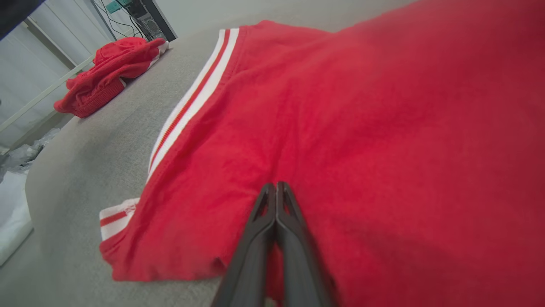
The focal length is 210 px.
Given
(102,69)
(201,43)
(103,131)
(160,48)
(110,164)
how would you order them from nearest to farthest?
(110,164)
(103,131)
(102,69)
(201,43)
(160,48)

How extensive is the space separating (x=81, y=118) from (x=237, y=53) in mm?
323

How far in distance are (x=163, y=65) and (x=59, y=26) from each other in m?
2.438

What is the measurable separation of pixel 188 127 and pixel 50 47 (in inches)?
105.81

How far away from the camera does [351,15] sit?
0.187 meters

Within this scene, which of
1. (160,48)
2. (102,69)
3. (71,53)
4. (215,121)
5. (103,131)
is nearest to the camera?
(215,121)

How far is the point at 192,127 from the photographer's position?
0.109 meters

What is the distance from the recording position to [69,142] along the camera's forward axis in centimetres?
28.5

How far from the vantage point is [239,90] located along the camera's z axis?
0.404ft

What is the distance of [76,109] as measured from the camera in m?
0.298

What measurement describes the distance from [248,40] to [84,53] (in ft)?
8.760

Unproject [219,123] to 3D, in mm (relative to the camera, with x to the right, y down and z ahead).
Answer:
(-29, -26, 115)

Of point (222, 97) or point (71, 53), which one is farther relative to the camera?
point (71, 53)

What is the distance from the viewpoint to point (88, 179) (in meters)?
0.192

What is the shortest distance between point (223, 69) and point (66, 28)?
268.0 cm

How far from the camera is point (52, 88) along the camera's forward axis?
1.667 metres

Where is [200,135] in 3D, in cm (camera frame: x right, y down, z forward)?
(-3.8, -1.8, 11.0)

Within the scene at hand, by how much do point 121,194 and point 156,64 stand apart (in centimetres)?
27.7

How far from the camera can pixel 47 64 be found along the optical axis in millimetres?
1724

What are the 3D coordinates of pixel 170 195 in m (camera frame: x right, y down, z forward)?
(-0.050, 0.012, 0.103)

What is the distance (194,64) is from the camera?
0.267 m

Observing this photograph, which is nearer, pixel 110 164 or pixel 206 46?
pixel 110 164
